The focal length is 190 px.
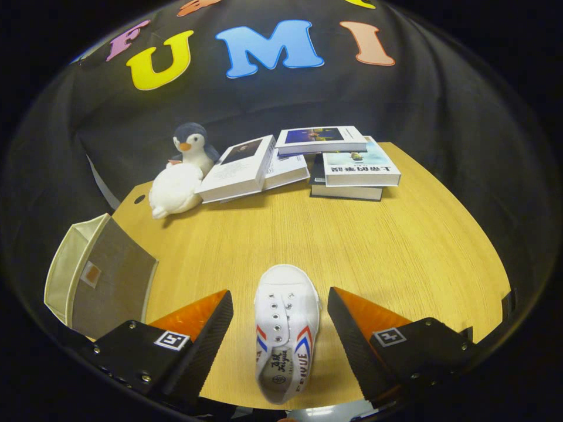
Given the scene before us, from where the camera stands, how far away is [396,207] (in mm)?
361

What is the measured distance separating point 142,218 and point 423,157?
1.14 m

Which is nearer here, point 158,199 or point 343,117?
point 158,199

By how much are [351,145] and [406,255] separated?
0.34 metres

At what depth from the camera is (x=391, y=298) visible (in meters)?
0.23

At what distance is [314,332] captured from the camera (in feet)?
0.61

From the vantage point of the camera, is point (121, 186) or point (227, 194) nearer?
point (227, 194)

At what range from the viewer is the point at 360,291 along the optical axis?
0.25 m

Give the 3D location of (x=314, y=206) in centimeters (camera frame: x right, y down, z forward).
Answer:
(7.1, -1.1, 40.8)

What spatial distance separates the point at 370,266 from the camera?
279mm

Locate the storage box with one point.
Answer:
(101, 281)

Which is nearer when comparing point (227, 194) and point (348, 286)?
point (348, 286)

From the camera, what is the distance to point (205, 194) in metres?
0.43

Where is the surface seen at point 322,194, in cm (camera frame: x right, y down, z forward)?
(9.4, -4.4, 42.9)

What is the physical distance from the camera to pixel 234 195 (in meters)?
0.43

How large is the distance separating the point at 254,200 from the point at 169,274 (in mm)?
280

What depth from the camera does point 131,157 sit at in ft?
2.25

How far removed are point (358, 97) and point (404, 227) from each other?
1.920ft
